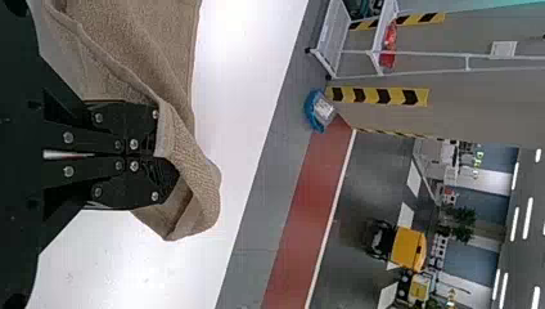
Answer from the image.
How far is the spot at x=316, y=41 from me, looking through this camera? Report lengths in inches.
About 84.7 in from the camera.

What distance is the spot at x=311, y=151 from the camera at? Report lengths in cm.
Roughly 238.0 cm.

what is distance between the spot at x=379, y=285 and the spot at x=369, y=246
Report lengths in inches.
That's roughly 64.0 in.

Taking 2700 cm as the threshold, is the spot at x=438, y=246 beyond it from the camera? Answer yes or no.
no

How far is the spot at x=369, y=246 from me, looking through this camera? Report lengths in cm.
I'd estimate 433.9 cm.

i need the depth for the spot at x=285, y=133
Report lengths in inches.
About 79.5 in from the camera.

